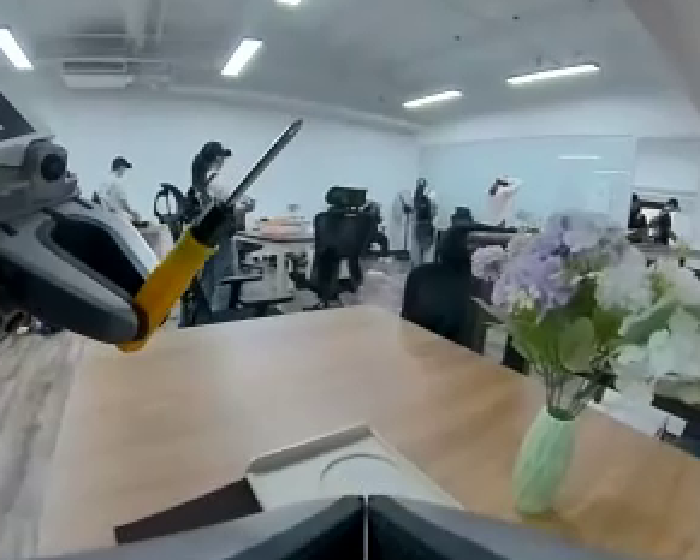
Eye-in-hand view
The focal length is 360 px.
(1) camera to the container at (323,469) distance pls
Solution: From the lens, the container at (323,469) is about 12.4 in away.
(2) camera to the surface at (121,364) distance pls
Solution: From the lens, the surface at (121,364) is about 25.8 in away.
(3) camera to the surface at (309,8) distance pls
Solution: From the lens, the surface at (309,8) is about 145.1 in away.
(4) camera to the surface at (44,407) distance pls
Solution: From the lens, the surface at (44,407) is about 65.2 in away.
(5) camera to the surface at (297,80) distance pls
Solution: From the lens, the surface at (297,80) is about 208.7 in away.
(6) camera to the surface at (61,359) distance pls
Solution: From the lens, the surface at (61,359) is about 88.1 in away.
